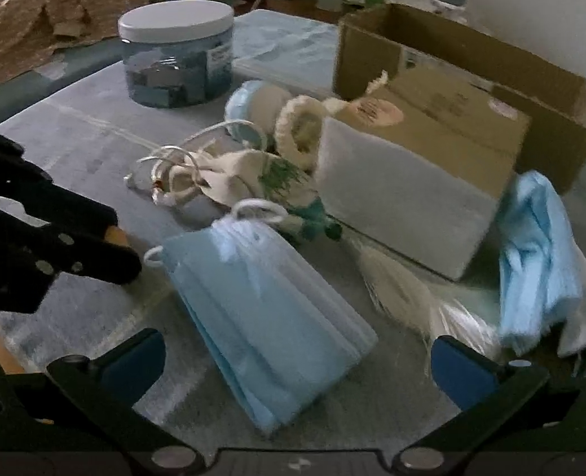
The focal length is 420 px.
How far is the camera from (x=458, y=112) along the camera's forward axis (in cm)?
22.4

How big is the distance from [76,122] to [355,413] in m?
0.298

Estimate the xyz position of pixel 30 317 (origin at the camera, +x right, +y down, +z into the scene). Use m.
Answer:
(-0.127, 0.038, 0.173)

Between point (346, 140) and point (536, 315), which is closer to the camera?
point (536, 315)

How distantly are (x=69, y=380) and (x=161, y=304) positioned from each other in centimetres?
11.3

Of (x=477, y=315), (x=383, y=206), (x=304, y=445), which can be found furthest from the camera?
(x=383, y=206)

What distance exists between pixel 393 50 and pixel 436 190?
16.6cm

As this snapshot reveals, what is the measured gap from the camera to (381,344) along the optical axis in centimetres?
18.2

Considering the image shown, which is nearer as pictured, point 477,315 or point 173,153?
point 477,315

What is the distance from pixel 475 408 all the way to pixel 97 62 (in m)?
0.722

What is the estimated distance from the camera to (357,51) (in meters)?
0.317

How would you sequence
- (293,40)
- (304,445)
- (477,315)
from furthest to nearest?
(293,40) > (477,315) > (304,445)

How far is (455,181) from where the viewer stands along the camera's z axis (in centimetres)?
18.1

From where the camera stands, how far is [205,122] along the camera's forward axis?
12.21 inches

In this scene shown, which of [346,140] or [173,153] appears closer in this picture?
[346,140]

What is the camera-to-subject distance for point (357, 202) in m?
0.220

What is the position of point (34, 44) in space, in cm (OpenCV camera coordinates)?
(-48.3, -36.1, 61.5)

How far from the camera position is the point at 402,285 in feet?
0.631

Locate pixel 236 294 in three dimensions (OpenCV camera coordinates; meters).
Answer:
(-0.021, 0.021, 0.158)

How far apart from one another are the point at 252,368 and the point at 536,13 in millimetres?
1015

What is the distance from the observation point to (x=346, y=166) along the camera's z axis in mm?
212

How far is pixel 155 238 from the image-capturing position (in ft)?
0.714

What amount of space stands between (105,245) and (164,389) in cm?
6.6
